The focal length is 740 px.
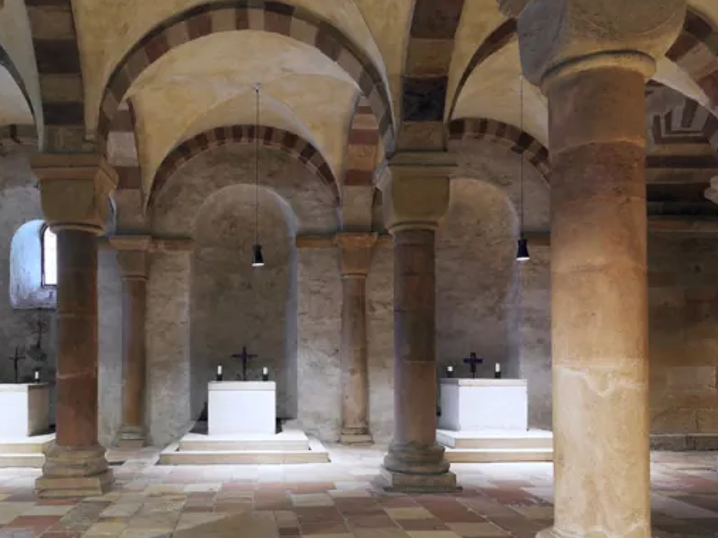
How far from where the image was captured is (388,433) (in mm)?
13645

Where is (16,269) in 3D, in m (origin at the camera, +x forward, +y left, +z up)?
(14.28, 6.99, -0.01)

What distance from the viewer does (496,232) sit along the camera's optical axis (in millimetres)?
15205

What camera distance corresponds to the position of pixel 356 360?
522 inches

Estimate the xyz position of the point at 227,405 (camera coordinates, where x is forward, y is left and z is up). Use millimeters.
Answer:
(10702, 1945, -2011)

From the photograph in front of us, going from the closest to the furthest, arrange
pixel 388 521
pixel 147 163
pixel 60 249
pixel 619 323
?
pixel 619 323
pixel 388 521
pixel 60 249
pixel 147 163

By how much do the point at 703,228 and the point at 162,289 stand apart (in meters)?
9.53

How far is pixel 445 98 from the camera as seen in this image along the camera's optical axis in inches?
329

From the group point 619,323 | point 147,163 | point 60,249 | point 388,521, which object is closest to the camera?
point 619,323

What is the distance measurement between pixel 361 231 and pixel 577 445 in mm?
9439

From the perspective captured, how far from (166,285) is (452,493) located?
7.30 metres

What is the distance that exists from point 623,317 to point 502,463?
6989 millimetres

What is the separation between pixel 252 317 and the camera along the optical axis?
14884 mm

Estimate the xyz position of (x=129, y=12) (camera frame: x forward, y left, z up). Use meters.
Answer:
(7.85, 2.51, 2.82)

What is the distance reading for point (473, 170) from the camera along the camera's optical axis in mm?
14260

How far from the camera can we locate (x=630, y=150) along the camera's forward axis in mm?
4166

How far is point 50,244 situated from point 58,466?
331 inches

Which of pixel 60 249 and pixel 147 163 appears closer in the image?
pixel 60 249

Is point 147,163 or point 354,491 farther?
point 147,163

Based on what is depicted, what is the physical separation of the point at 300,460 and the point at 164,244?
525cm

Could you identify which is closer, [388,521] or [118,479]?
[388,521]

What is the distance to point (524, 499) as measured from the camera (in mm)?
7910

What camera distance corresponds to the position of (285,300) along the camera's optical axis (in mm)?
15011
